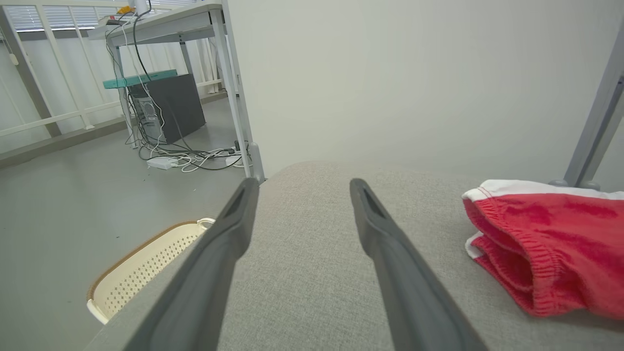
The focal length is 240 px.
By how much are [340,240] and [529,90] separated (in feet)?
1.947

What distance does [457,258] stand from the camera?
24.6cm

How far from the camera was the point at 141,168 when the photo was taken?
1.520 meters

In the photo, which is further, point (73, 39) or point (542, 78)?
point (73, 39)

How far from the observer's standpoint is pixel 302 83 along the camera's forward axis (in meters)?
0.786

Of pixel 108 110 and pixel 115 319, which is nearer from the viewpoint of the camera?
pixel 115 319

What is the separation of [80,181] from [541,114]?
2250mm

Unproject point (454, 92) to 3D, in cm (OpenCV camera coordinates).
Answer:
(36.0, -19.1, 60.9)

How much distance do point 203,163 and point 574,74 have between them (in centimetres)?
155.7

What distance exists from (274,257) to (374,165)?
29.2cm

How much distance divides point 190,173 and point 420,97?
1250 millimetres

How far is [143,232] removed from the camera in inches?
37.66

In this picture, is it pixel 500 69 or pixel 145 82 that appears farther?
pixel 145 82

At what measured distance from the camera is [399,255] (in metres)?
0.067

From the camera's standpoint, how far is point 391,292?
0.063 m

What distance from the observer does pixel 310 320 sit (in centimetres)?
20.6

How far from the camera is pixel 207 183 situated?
125.1 centimetres

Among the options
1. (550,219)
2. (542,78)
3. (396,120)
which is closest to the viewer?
(550,219)

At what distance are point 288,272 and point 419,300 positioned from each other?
0.218 m

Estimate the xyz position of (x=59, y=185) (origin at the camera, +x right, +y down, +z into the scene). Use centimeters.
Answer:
(-163.1, 12.1, 144.8)

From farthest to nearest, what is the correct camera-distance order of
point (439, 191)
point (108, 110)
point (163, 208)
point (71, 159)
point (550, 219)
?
point (108, 110)
point (71, 159)
point (163, 208)
point (439, 191)
point (550, 219)

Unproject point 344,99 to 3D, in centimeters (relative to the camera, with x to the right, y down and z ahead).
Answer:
(9.5, -21.0, 74.6)

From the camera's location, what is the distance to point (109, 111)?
2.338 m
